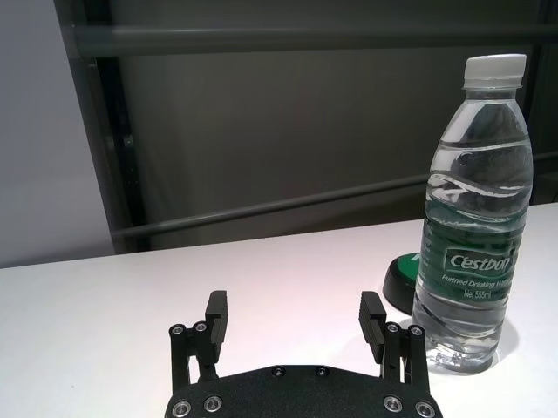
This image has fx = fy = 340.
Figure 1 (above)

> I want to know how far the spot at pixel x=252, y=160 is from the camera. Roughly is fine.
94 cm
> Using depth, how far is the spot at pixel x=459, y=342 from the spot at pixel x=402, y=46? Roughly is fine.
74 cm
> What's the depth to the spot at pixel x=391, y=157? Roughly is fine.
108 cm
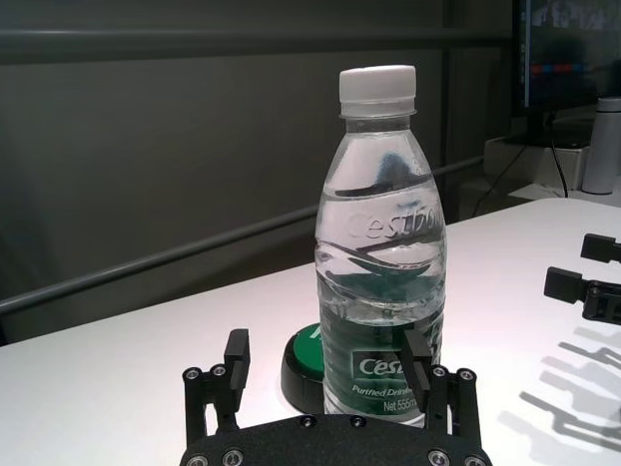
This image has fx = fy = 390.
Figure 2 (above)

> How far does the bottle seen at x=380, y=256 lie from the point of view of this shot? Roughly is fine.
18 cm
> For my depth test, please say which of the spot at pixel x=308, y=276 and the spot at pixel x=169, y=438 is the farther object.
the spot at pixel x=308, y=276
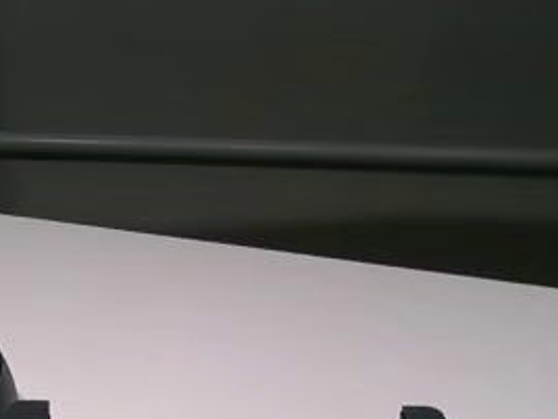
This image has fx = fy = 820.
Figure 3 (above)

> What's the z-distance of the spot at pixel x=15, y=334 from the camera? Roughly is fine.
35 cm
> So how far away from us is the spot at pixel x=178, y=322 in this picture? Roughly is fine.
37 cm
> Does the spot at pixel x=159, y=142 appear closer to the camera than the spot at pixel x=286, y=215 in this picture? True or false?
true
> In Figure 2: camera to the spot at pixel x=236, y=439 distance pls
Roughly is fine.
10 cm
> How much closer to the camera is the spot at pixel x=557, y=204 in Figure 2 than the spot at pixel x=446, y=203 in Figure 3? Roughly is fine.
33 cm
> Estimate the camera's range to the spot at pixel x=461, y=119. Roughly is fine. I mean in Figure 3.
93 cm
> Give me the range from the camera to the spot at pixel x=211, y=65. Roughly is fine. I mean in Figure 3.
92 cm
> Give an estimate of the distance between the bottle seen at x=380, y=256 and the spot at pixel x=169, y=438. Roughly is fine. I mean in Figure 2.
20 cm
